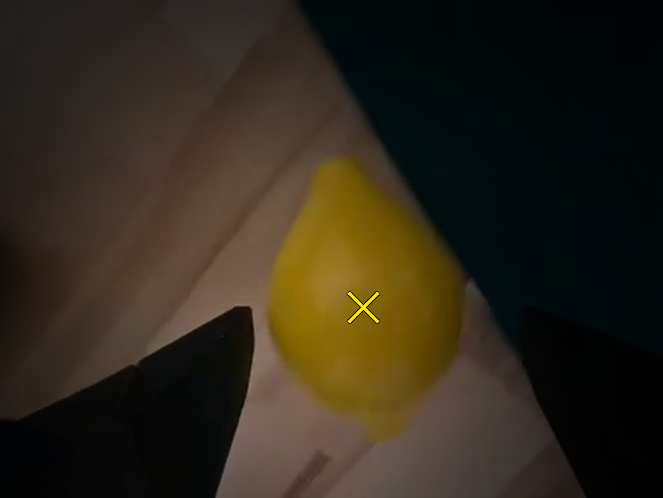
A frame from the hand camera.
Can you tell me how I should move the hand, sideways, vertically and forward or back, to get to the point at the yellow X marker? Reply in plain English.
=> The three-part move needed to put the fingertips on the point at the yellow X marker is 0.3 in to the left, 0.3 in up and 0.1 in back.
